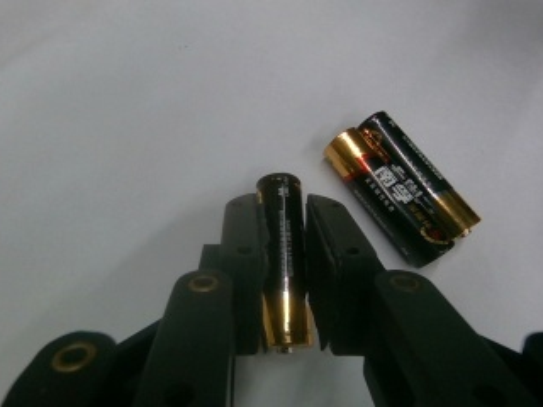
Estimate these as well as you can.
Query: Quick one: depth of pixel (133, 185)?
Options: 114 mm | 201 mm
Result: 114 mm
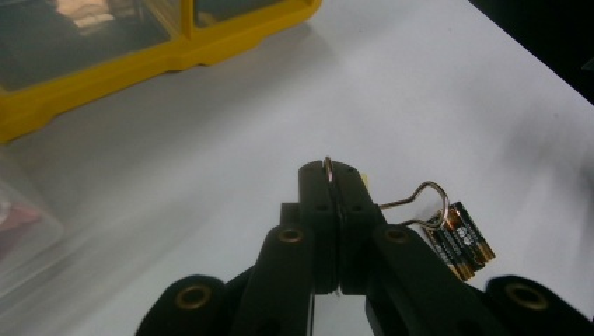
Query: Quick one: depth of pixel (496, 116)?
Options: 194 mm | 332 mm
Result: 332 mm
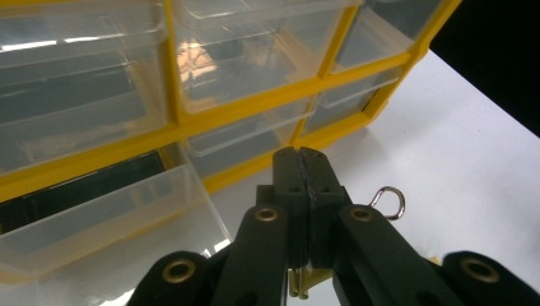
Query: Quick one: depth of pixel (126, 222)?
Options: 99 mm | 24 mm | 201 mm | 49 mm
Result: 201 mm
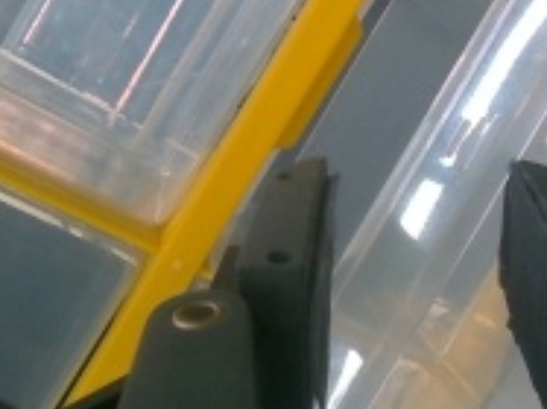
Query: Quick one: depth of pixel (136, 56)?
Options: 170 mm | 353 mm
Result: 170 mm
